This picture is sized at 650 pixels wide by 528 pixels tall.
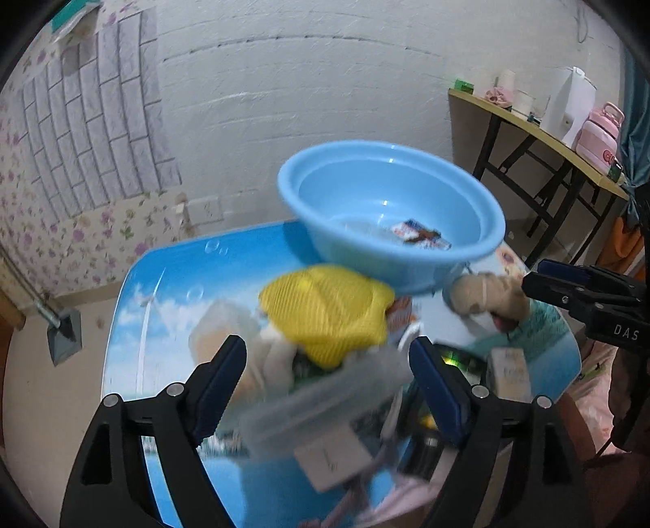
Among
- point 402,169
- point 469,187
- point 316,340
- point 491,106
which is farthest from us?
point 491,106

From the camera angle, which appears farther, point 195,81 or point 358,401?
point 195,81

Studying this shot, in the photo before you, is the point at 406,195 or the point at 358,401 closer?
the point at 358,401

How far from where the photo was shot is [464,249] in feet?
0.56

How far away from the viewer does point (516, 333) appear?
0.737ft

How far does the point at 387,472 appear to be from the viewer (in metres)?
0.14

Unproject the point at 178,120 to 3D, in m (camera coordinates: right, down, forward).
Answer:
(-0.403, -0.414, 0.499)

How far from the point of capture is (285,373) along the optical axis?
17.4 cm

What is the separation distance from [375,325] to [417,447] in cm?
10.2

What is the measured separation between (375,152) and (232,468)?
0.41m

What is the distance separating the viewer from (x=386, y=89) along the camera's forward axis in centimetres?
58.6

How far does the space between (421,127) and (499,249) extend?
1.947ft

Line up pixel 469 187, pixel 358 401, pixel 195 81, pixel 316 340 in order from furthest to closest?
pixel 195 81 → pixel 469 187 → pixel 316 340 → pixel 358 401

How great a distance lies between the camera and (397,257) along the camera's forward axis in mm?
169

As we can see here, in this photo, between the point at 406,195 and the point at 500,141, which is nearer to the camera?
the point at 406,195

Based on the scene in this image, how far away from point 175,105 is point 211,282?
566mm

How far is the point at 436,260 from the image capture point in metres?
0.17

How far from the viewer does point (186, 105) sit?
0.47 metres

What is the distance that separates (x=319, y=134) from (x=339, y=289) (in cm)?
64.6

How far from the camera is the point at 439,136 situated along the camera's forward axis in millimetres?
741

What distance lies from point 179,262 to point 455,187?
0.38 metres

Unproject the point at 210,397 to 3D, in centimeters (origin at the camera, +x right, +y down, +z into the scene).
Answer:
(-4.0, 4.3, 7.1)

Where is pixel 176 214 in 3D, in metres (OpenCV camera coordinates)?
(-0.461, -0.176, 0.649)
